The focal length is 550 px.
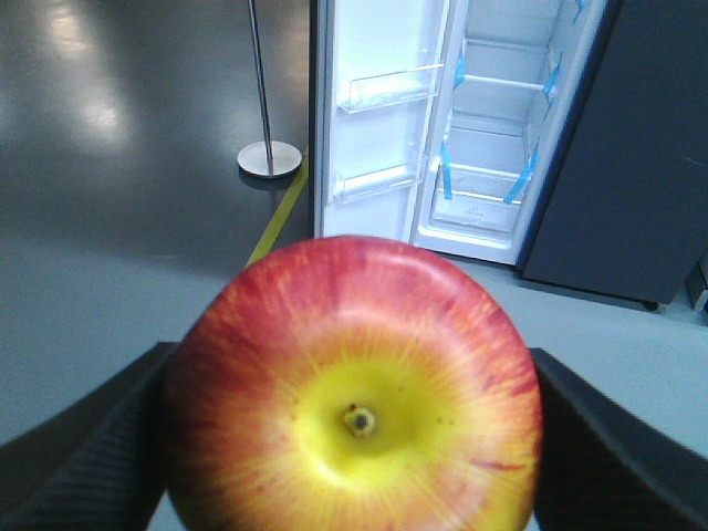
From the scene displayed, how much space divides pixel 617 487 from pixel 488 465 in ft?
0.07

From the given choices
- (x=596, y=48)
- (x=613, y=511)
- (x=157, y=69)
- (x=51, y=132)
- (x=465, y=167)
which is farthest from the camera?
(x=157, y=69)

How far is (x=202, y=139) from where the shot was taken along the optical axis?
250.3cm

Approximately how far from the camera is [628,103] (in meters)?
1.39

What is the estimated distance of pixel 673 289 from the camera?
1721 mm

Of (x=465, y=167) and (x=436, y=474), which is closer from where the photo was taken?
(x=436, y=474)

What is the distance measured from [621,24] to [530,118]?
2.098 ft

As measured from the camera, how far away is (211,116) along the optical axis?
2670 mm

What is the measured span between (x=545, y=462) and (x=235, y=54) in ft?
11.38

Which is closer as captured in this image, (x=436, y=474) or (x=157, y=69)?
(x=436, y=474)

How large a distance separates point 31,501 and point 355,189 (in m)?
1.47

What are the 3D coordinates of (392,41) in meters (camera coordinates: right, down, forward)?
(0.098, -0.502, 1.327)

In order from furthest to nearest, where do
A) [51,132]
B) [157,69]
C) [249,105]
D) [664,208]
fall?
[157,69] > [249,105] > [51,132] > [664,208]

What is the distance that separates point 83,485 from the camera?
0.248 ft

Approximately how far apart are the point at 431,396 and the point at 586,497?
28 mm

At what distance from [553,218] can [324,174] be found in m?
0.72

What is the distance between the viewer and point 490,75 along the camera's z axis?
194.9cm

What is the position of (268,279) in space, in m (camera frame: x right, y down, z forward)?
(-0.015, 0.006, 0.101)

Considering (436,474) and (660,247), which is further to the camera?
(660,247)

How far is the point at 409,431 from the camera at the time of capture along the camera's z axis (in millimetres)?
94

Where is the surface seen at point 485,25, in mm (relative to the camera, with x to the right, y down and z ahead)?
(451, -755, 1861)

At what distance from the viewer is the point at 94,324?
1648 mm

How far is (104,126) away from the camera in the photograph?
2555mm
